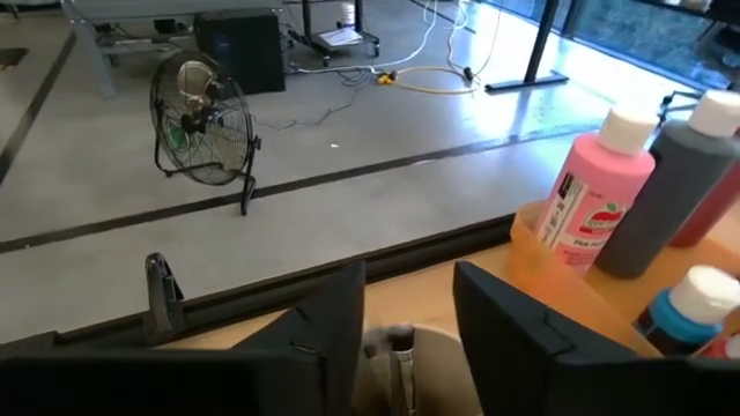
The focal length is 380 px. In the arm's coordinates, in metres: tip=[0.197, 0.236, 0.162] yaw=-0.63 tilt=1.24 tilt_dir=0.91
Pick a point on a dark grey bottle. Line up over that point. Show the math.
Dark grey bottle: at (695, 149)
Where the gripper would land: (384, 397)
Offset right in the image ≈ 0.214 m
Offset up in the image ≈ 0.153 m
Image right, in the arm's axes = (cos(yaw), sin(yaw)) = (cos(-0.63), sin(-0.63)) = (0.808, -0.589)
Image up, in the arm's axes = (-sin(yaw), cos(yaw)) = (0.589, 0.808)
Move = offset right * image right + offset up * image up = 0.214 * (0.808, -0.589) + 0.153 * (0.589, 0.808) = (0.263, -0.002) m
Target = tip + move = (0.197, 0.236) + (0.263, -0.002) = (0.460, 0.234) m
Length of the move = sqrt(0.263^2 + (-0.002)^2) = 0.263 m
Already lined up (within 0.02 m)? 0.263 >= 0.02, so no
